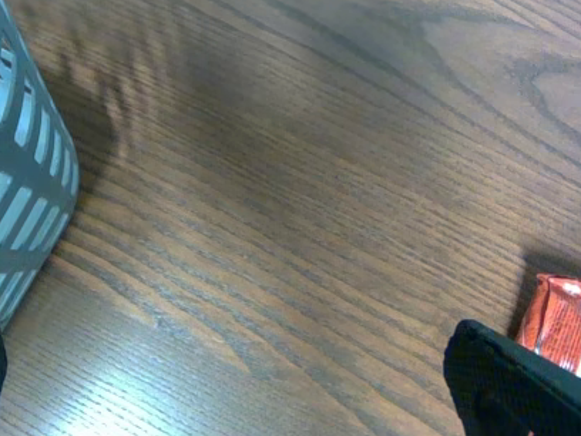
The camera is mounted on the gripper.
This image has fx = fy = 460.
- Lateral shift needed to align the end effector with the orange wrapper?
- Probably 191 millimetres right.
- Forward distance along the gripper's axis, fingertips to the orange wrapper?
- About 117 millimetres along the axis.
